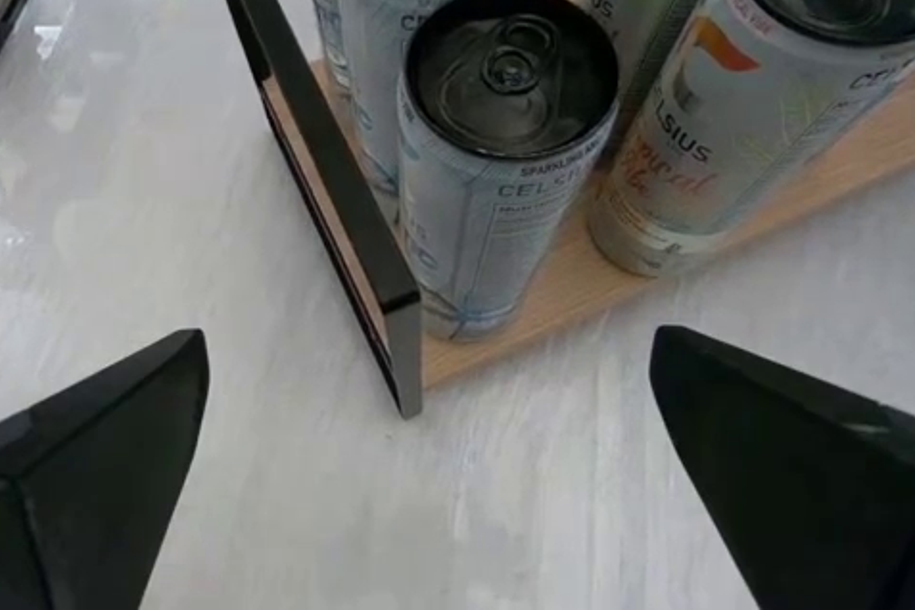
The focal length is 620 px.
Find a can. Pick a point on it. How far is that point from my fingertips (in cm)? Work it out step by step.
Where the fingertips would meet: at (433, 372), depth ≈ 10.9 cm
Can: at (509, 83), depth ≈ 15.6 cm
Forward = object depth - fingertip depth = 15.6 - 10.9 = 4.7 cm
Right of the fingertips ≈ 2.4 cm
Down from the fingertips ≈ -6.5 cm
Straight-line distance = √(forward² + right² + down²) = √(4.7² + 2.4² + (-6.5)²) = 8.4 cm
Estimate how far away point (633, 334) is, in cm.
32.9
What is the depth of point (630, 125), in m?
0.276
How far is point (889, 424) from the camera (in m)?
0.076
